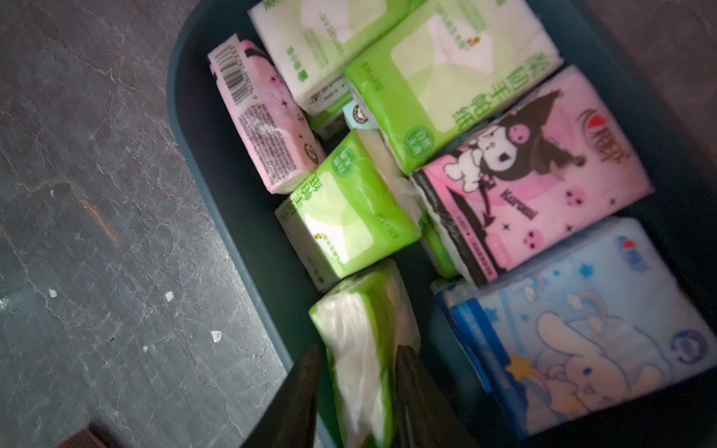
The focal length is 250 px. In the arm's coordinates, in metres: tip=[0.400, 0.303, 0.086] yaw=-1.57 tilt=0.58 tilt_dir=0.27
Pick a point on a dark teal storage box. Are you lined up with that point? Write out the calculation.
Dark teal storage box: at (230, 181)
Going straight down, the gripper lands at: (355, 362)
Offset right in the picture ≈ -0.067 m
Offset up in the picture ≈ 0.071 m
Picture right, in the arm's axes = (cos(yaw), sin(yaw)) = (cos(-1.57), sin(-1.57)) = (0.001, -1.000)
Picture up, in the arm's axes = (-sin(yaw), cos(yaw)) = (1.000, 0.001)
Move = offset right × picture right + offset up × picture up = -0.067 × (0.001, -1.000) + 0.071 × (1.000, 0.001) = (0.071, 0.067) m
Target = tip + move = (0.400, 0.303) + (0.071, 0.067) = (0.471, 0.370) m
Length of the move = √(0.071² + 0.067²) = 0.098 m
Lined up (within 0.02 m)? 0.098 ≥ 0.02, so no
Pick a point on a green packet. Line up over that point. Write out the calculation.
Green packet: at (466, 53)
Going straight down, the gripper lands at: (355, 362)
Offset right in the picture ≈ 0.044 m
Offset up in the picture ≈ 0.114 m
Picture right, in the arm's axes = (cos(yaw), sin(yaw)) = (cos(-1.57), sin(-1.57)) = (0.001, -1.000)
Picture up, in the arm's axes = (-sin(yaw), cos(yaw)) = (1.000, 0.001)
Move = offset right × picture right + offset up × picture up = 0.044 × (0.001, -1.000) + 0.114 × (1.000, 0.001) = (0.114, -0.044) m
Target = tip + move = (0.400, 0.303) + (0.114, -0.044) = (0.514, 0.259) m
Length of the move = √(0.114² + (-0.044)²) = 0.122 m
Lined up before the move (within 0.02 m)? 0.122 ≥ 0.02, so no
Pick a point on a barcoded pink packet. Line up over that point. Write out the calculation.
Barcoded pink packet: at (285, 150)
Going straight down, the gripper lands at: (355, 362)
Offset right in the picture ≈ -0.036 m
Offset up in the picture ≈ 0.083 m
Picture right, in the arm's axes = (cos(yaw), sin(yaw)) = (cos(-1.57), sin(-1.57)) = (0.001, -1.000)
Picture up, in the arm's axes = (-sin(yaw), cos(yaw)) = (1.000, 0.001)
Move = offset right × picture right + offset up × picture up = -0.036 × (0.001, -1.000) + 0.083 × (1.000, 0.001) = (0.083, 0.036) m
Target = tip + move = (0.400, 0.303) + (0.083, 0.036) = (0.483, 0.339) m
Length of the move = √(0.083² + 0.036²) = 0.090 m
Lined up before the move (within 0.02 m)? 0.090 ≥ 0.02, so no
